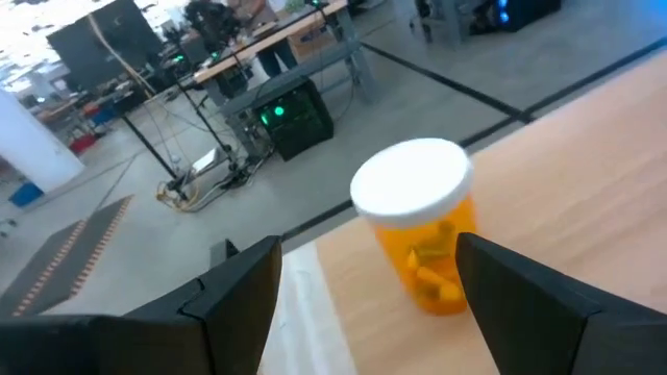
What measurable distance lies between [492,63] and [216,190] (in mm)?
2367

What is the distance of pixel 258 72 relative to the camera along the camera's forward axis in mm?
2916

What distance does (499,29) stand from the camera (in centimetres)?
289.7

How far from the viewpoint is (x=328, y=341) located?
0.16 metres

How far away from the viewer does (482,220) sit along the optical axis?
182 millimetres

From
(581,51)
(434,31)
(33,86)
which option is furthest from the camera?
(33,86)

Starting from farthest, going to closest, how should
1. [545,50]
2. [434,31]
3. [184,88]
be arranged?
1. [434,31]
2. [184,88]
3. [545,50]

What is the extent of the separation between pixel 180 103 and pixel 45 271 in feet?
6.32

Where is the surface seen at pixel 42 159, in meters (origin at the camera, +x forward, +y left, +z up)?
(4.507, 3.980, 0.418)

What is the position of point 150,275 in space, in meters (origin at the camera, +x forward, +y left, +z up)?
(2.197, 1.222, -0.556)

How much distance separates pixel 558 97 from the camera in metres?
1.89

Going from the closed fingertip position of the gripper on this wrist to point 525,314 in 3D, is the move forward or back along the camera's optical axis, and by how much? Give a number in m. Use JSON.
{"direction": "back", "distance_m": 0.037}

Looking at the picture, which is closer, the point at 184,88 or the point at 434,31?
the point at 184,88

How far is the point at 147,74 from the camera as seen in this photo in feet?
8.02

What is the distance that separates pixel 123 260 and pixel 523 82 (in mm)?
3054

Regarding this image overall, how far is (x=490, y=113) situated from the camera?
202.9cm

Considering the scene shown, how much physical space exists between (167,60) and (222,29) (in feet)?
1.69

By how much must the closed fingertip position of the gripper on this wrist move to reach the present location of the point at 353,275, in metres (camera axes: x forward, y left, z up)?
(0.078, 0.001, -0.028)

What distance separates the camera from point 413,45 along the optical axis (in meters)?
3.52

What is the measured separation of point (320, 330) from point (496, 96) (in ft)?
7.65

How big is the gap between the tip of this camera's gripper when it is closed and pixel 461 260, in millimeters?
29

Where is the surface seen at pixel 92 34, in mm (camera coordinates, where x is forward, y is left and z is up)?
(2420, 1774, 1131)

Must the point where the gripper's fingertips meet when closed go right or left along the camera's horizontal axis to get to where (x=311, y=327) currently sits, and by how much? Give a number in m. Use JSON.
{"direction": "left", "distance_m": 0.023}

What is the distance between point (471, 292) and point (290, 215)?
2.01 metres

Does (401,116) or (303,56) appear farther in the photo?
(303,56)

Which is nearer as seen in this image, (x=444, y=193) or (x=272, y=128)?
(x=444, y=193)

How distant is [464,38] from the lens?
3147 mm
